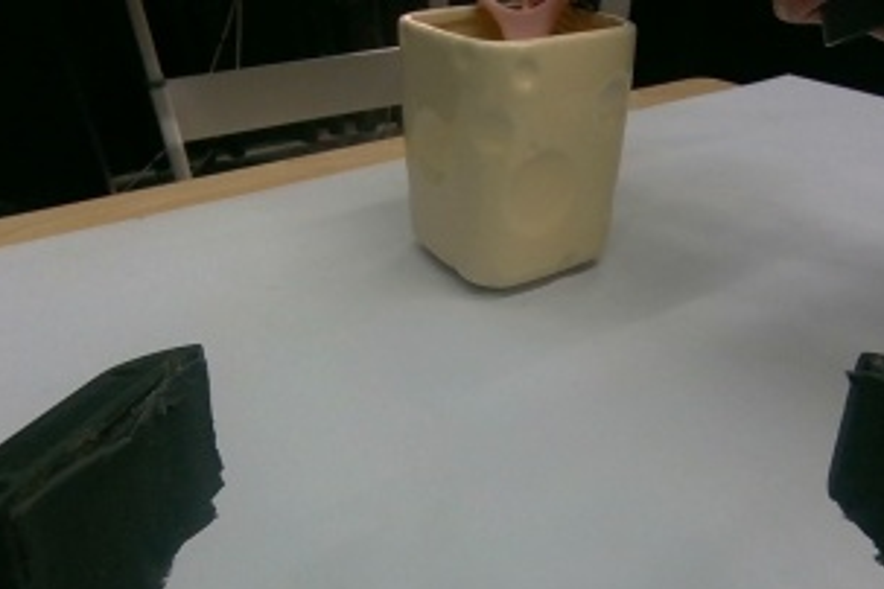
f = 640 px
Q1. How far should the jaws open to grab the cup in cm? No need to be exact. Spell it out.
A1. ten centimetres

